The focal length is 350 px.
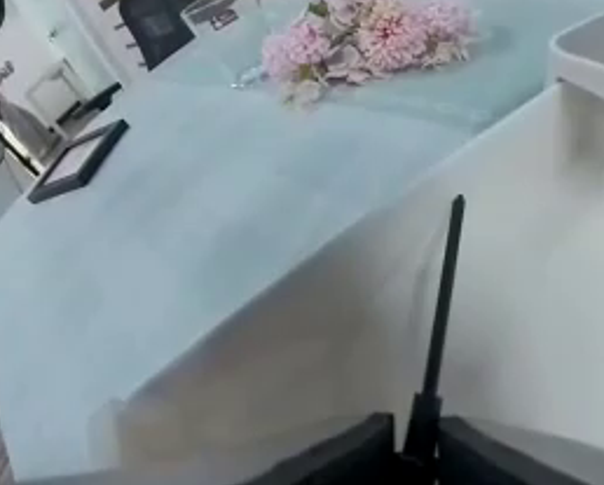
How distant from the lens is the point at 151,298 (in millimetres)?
262

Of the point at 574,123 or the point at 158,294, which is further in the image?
the point at 158,294

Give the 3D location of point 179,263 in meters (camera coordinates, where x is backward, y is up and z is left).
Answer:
(-0.271, -0.015, 0.092)

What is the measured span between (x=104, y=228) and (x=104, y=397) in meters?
0.186

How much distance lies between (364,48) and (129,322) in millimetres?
281

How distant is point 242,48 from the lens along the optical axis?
14.08 inches

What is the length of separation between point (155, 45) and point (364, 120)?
4.767 feet

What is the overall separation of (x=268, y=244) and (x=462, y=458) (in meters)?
0.183

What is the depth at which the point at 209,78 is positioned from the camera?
49.1 cm

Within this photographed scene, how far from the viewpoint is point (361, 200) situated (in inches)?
8.94

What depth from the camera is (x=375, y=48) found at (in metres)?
0.270

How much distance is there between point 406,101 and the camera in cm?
27.2

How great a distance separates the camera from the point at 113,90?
1.152 metres

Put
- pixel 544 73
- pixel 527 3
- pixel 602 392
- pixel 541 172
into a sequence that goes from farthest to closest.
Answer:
pixel 527 3 → pixel 544 73 → pixel 541 172 → pixel 602 392

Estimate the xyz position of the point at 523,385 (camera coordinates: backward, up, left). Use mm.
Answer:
(-119, -61, -88)

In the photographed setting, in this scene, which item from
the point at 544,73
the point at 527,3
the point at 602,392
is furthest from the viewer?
the point at 527,3

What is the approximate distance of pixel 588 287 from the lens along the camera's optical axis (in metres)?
0.124

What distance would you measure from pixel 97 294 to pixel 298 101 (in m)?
0.246

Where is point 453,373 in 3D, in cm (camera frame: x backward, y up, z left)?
(-13.6, -5.7, -6.2)

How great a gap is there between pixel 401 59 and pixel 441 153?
0.107m

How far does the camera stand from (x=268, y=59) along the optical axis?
32.5 cm

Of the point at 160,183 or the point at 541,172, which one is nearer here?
the point at 541,172

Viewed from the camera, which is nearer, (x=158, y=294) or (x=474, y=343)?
(x=474, y=343)
